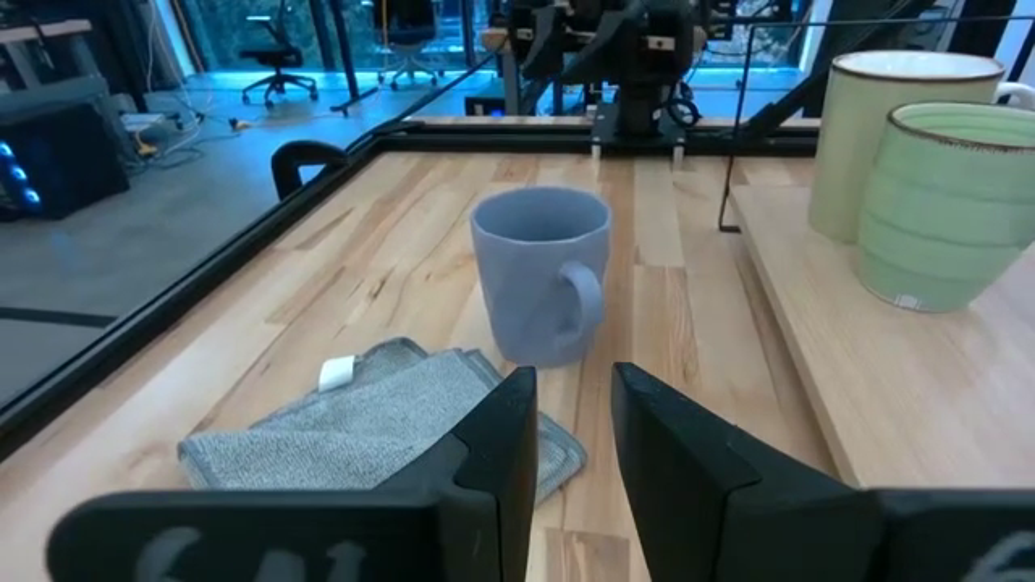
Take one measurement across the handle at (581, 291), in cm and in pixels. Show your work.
True span ~ 4.4 cm
Edge pixels: (581, 337), (582, 264)
Span in pixels = sqrt((582 - 581)**2 + (337 - 264)**2) = 73 px
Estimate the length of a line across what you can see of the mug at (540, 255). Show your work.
True span ~ 12.2 cm
Edge pixels: (540, 188), (540, 364)
Span in pixels = 364 - 188 = 176 px
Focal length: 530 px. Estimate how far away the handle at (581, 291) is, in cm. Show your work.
Distance from the camera = focal length * true span / span in pixels = 530 * 4.4 / 73 = 31.9 cm
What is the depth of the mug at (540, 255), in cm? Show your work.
Distance from the camera = focal length * true span / span in pixels = 530 * 12.2 / 176 = 36.7 cm
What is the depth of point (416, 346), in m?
0.363
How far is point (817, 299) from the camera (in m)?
0.331
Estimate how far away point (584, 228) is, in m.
0.359
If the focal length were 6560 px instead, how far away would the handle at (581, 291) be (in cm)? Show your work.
Distance from the camera = focal length * true span / span in pixels = 6560 * 4.4 / 73 = 395.4 cm
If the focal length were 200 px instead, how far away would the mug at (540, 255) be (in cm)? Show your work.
Distance from the camera = focal length * true span / span in pixels = 200 * 12.2 / 176 = 13.9 cm
